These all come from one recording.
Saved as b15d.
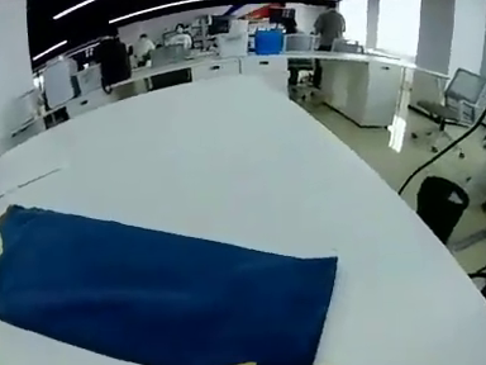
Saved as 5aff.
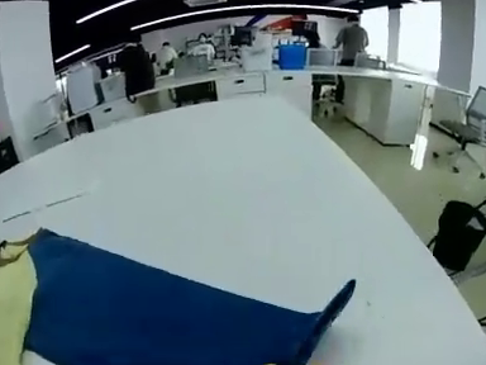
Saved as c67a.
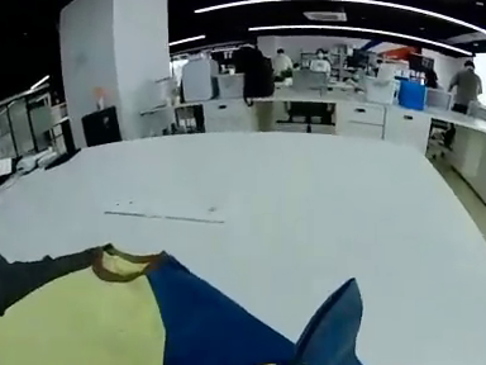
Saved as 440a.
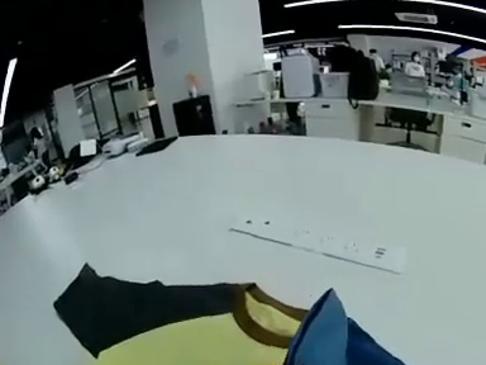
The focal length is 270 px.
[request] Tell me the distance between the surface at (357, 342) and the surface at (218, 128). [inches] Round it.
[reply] 112 in or so.
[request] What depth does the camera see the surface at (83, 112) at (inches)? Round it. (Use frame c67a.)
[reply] 115 in.
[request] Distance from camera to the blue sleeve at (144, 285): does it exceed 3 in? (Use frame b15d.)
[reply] yep
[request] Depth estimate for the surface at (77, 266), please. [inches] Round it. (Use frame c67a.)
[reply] It's about 14 in away.
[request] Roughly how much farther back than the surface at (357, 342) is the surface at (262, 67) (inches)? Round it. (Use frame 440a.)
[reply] by 126 in
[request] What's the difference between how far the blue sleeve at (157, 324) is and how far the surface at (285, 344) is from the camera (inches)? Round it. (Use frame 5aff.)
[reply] The blue sleeve at (157, 324) sits 1 in further back.
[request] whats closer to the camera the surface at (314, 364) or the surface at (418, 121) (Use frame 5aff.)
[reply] That's the surface at (314, 364).
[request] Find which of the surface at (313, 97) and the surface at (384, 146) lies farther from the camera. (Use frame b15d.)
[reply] The surface at (313, 97) is the farther one.
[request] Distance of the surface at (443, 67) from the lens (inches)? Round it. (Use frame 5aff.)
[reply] Close to 107 in.
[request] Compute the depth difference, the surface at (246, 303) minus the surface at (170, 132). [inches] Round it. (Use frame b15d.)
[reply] About -9 in.
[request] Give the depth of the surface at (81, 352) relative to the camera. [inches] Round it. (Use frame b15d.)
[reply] Roughly 5 in.
